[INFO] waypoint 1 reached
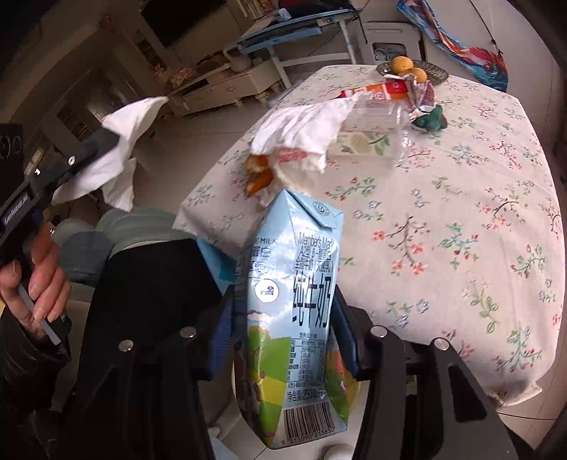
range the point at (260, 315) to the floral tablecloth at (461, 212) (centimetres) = 18.3
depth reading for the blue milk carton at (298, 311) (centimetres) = 8.8
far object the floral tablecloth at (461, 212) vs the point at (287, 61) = point at (287, 61)
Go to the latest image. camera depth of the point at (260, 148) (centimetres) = 19.7
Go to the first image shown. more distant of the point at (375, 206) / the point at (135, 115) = point at (375, 206)
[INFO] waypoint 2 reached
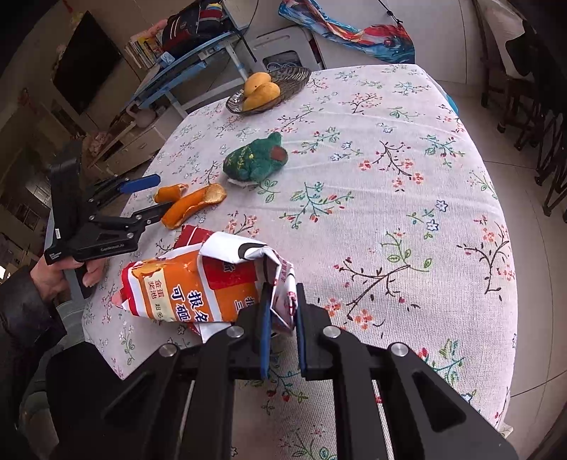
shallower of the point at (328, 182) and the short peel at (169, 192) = point at (328, 182)
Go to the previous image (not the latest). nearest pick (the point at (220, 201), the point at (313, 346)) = point at (313, 346)
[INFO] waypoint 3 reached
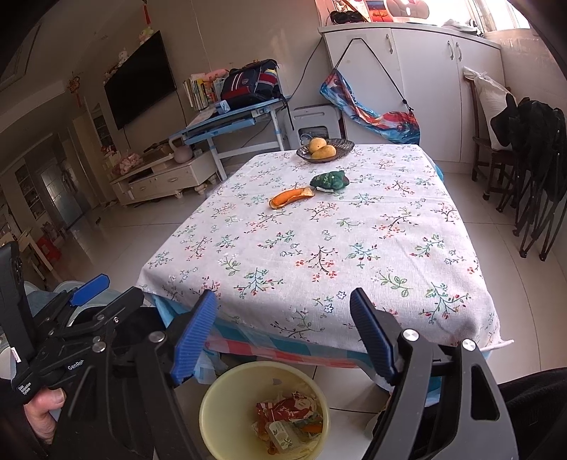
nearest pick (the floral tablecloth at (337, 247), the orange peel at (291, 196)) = floral tablecloth
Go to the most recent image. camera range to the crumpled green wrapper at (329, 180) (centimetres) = 36.6
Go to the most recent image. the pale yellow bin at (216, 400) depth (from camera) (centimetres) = 30.0
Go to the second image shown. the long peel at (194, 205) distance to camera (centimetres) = 20.9
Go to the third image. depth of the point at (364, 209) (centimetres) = 31.2
